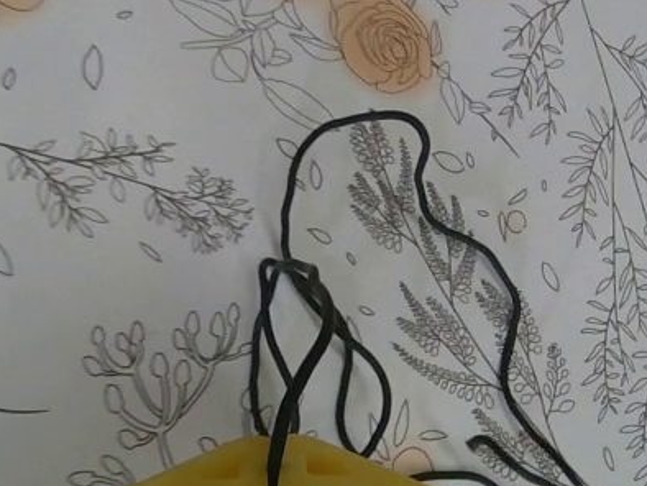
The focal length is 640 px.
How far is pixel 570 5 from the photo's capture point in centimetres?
18.9

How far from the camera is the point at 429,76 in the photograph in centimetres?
16.7

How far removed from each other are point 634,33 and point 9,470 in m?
0.200

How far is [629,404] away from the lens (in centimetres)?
17.2

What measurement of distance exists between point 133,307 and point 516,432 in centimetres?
9.6

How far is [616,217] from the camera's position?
181mm

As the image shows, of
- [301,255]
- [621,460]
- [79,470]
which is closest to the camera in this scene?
[79,470]

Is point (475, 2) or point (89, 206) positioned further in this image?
point (475, 2)

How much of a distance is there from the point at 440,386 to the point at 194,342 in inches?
2.34

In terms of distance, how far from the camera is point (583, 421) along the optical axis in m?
0.167

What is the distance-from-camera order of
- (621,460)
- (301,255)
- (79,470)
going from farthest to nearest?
1. (621,460)
2. (301,255)
3. (79,470)

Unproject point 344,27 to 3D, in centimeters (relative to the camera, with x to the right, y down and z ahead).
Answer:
(0.5, -5.4, 16.0)

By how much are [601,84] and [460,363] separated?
0.302 ft

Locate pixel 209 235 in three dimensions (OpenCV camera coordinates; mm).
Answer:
(-25, -2, 139)

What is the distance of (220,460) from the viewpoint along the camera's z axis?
8.2cm

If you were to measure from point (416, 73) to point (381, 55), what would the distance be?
10 mm

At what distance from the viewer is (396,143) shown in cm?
16.0

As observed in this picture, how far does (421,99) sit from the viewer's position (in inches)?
6.50

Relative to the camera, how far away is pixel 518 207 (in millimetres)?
170

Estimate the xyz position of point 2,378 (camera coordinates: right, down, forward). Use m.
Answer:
(-0.063, 0.027, 0.119)

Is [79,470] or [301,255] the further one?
[301,255]

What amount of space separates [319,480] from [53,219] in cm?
8.2
